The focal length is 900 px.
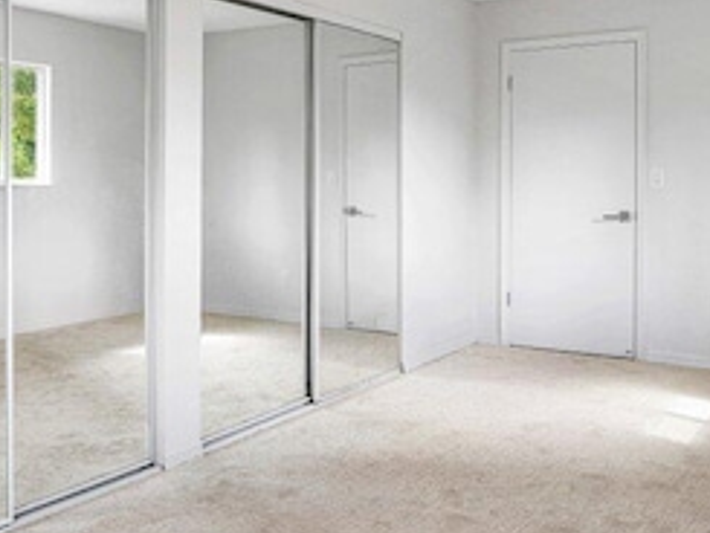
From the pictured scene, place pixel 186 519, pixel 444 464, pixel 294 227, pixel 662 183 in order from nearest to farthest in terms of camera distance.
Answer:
pixel 186 519 < pixel 444 464 < pixel 294 227 < pixel 662 183

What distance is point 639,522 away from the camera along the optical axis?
3.40 meters

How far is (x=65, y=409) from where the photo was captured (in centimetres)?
350

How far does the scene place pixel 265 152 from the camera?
4.52 metres

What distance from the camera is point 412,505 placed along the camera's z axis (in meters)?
3.53

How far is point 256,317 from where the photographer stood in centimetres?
460

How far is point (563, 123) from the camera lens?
627cm

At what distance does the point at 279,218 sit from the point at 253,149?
1.44ft

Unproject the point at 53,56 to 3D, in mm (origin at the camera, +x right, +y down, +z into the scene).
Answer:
(-1146, -798, 3265)

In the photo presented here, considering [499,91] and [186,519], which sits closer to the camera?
[186,519]

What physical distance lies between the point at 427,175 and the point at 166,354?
259 centimetres

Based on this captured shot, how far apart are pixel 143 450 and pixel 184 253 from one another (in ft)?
2.77

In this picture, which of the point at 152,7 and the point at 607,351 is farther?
the point at 607,351

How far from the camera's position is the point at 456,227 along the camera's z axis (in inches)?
248

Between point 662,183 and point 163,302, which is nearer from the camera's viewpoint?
point 163,302

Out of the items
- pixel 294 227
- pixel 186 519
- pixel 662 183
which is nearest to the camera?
pixel 186 519

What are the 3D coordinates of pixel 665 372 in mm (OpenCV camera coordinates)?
(1886, 622, 5841)

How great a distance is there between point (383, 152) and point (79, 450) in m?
2.64

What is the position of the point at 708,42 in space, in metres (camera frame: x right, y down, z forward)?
(2.21, -1.44, 5.78)

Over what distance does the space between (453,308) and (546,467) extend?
2393 millimetres

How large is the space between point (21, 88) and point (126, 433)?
59.7 inches

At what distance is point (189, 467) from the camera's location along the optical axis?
3.88m

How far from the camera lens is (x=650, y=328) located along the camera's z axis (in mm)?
6131
